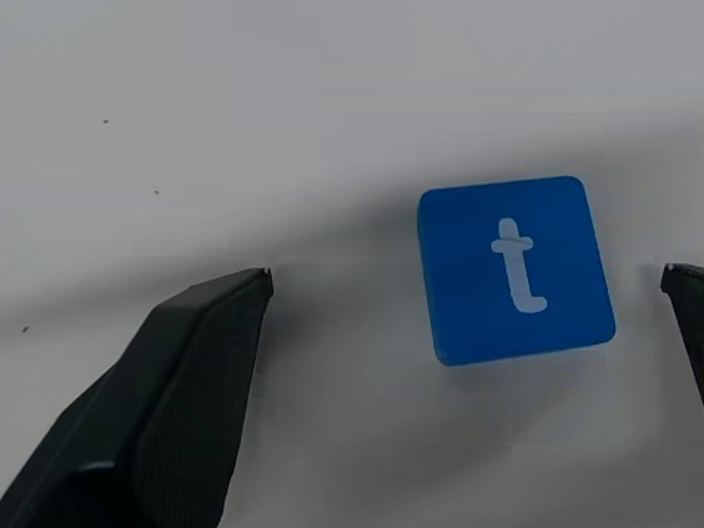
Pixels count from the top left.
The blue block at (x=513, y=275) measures 3.5 cm across.
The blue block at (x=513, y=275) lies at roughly 11.4 cm from the camera.
